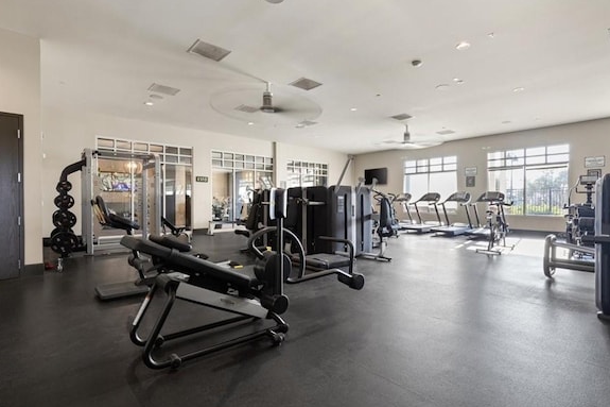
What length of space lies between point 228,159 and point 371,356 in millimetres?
10123

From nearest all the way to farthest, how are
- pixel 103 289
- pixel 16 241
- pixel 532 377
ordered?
pixel 532 377 → pixel 103 289 → pixel 16 241

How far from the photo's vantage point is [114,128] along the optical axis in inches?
354

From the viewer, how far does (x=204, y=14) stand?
3.89 metres

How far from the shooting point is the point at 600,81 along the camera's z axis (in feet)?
19.2

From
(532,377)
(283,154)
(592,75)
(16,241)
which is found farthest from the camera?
(283,154)

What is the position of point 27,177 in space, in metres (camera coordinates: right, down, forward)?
(-4.14, -0.38, 4.75)

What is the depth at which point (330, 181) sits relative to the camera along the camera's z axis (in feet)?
49.4

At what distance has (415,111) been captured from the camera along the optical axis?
26.4ft

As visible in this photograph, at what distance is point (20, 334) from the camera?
8.94ft

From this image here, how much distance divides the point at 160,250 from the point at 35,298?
268 cm

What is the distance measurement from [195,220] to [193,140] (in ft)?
8.76

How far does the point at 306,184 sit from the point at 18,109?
10.5 m

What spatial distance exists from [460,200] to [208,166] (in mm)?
8566

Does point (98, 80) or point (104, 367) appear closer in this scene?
point (104, 367)

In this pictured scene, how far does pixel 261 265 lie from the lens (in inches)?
105

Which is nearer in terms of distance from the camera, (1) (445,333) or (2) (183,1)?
(1) (445,333)

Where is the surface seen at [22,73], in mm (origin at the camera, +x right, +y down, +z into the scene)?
(-4175, -1919, 4711)

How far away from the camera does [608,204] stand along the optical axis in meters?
2.94

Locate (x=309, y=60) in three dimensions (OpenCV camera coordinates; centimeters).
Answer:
(8, -237, 509)

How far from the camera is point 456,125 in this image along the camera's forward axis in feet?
31.8

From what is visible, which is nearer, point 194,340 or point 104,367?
point 104,367

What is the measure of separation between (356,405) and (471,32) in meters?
4.68
